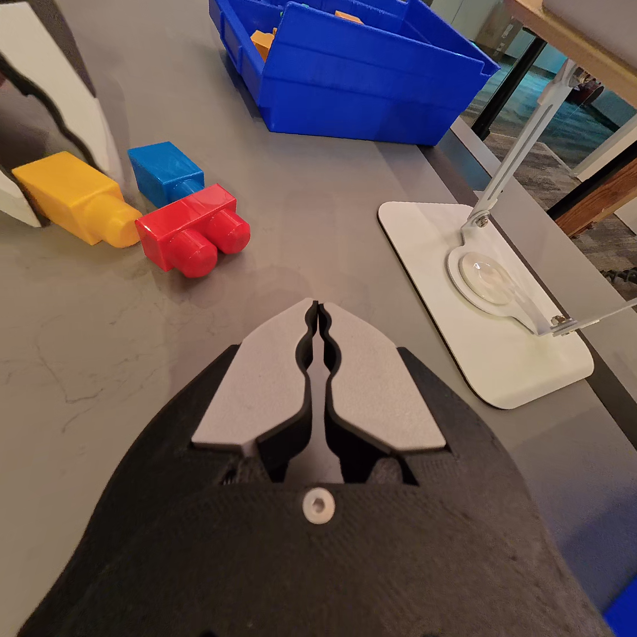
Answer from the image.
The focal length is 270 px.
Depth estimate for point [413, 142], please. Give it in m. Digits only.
0.384

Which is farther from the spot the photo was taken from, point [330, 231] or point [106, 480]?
point [330, 231]

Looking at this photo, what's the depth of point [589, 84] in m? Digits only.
4.609

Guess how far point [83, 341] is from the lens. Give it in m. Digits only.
0.145

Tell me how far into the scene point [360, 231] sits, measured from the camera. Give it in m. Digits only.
0.259

